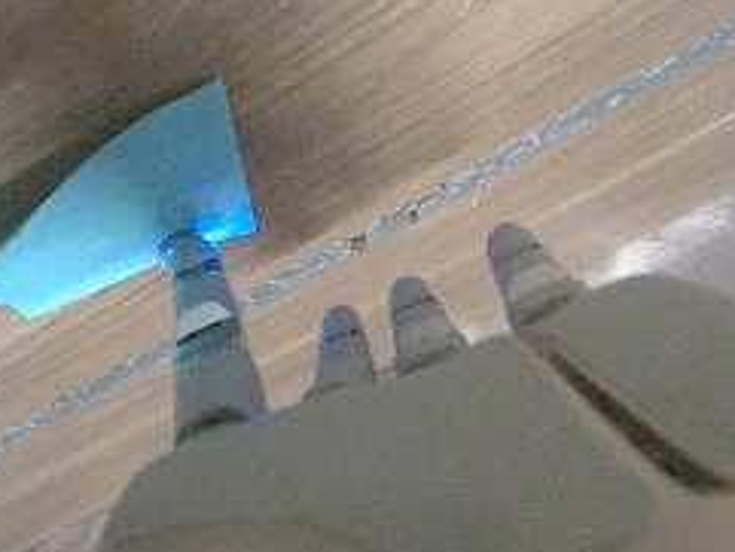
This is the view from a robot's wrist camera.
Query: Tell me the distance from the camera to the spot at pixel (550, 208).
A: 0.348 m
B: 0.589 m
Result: A
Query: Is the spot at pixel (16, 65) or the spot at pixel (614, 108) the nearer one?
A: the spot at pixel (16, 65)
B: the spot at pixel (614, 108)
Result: A
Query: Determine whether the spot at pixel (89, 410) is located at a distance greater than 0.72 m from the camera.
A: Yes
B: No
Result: B
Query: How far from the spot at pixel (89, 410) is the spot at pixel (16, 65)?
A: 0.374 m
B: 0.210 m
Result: B
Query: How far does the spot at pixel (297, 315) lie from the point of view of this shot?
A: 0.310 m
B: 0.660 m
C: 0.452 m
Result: A
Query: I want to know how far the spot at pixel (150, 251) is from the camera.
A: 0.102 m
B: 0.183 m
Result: B
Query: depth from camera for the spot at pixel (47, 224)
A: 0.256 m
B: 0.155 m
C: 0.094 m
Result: B
